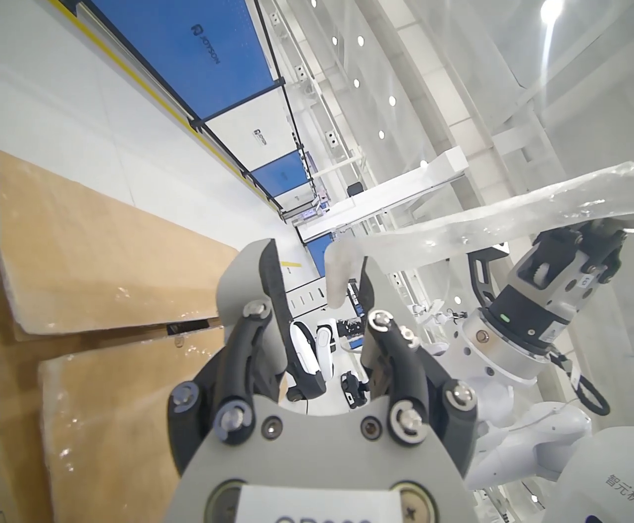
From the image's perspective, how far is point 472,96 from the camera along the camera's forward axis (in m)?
5.676

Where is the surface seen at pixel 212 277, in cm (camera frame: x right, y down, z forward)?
(-12.3, 1.8, 26.2)

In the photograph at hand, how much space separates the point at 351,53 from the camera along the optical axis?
21.405 ft

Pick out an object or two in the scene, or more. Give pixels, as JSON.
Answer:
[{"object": "sheet", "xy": [470, 222]}]

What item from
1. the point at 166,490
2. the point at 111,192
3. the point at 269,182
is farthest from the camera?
the point at 269,182

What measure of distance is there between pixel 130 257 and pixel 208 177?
2682mm

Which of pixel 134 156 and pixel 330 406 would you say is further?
pixel 330 406

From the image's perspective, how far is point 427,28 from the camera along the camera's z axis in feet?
18.342

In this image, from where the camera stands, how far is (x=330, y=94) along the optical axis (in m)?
7.157

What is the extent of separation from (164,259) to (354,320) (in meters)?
2.187

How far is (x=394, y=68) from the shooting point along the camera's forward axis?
6.275 meters

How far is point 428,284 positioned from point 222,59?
291.74 inches

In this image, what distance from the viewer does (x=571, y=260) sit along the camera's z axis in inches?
6.41

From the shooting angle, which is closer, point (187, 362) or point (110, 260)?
point (110, 260)

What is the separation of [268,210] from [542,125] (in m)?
5.896

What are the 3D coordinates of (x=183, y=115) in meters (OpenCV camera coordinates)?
(-1.463, -1.531, 2.381)

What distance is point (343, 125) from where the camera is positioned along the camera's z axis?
7330 mm

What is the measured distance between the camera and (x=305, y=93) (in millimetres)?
6403
